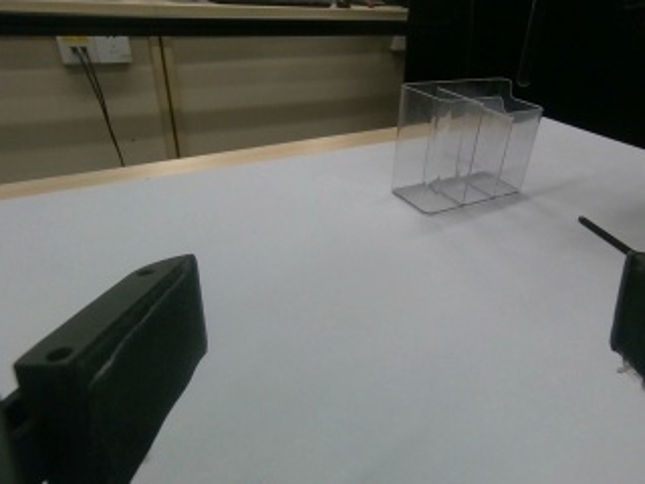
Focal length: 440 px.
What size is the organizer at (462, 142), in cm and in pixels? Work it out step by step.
True size ≈ 13.2 cm
Edges: (396, 146), (533, 146)
Apparent size = 533 − 396 = 137 px
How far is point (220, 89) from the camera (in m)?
1.47
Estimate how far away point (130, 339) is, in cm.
6.4
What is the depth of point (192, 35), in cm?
100.5
